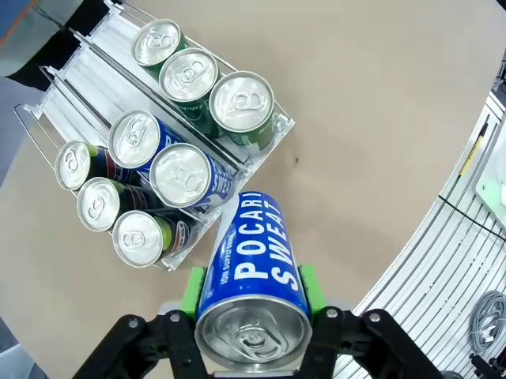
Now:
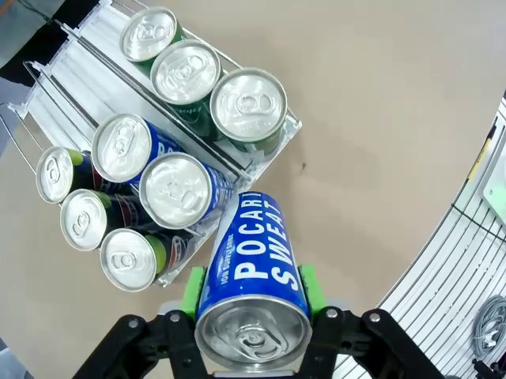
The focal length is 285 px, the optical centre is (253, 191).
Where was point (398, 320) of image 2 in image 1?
[394, 313]
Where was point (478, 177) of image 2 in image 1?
[471, 173]
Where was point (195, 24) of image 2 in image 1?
[198, 32]
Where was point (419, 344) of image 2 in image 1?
[415, 337]
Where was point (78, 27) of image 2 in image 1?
[90, 35]
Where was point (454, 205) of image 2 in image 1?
[446, 200]
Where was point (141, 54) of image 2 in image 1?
[150, 60]
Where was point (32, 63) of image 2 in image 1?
[47, 68]
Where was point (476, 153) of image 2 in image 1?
[463, 148]
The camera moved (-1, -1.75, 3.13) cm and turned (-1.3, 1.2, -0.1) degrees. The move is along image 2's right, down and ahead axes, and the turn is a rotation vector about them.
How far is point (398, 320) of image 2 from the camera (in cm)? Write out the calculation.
Match in image 1: (394, 313)
Lens distortion: too large to triangulate
Depth by eye ≈ 44.8 cm
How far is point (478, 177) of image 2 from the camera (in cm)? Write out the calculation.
Match in image 1: (471, 173)
Lens distortion: too large to triangulate
Depth by eye ≈ 44.1 cm
